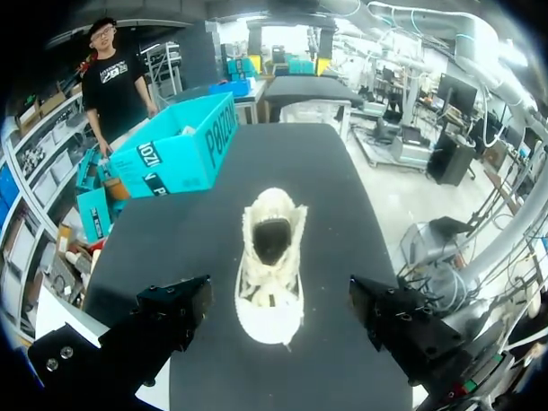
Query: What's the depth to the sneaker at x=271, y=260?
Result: Maybe 23.6 centimeters.
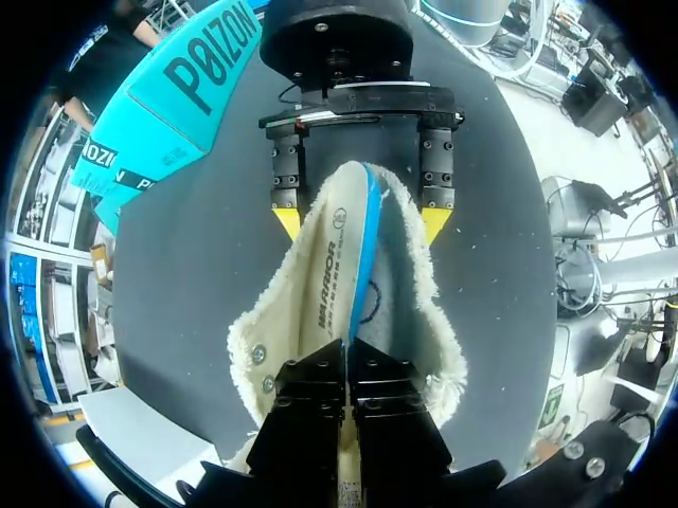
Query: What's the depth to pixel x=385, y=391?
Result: Maybe 7.2 centimeters.
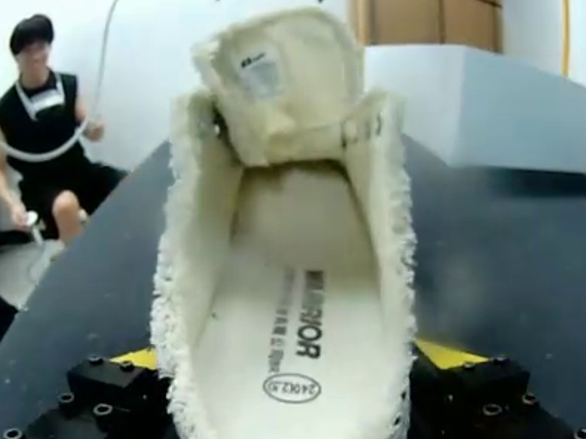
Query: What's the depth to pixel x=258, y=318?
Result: Maybe 10.8 centimeters.
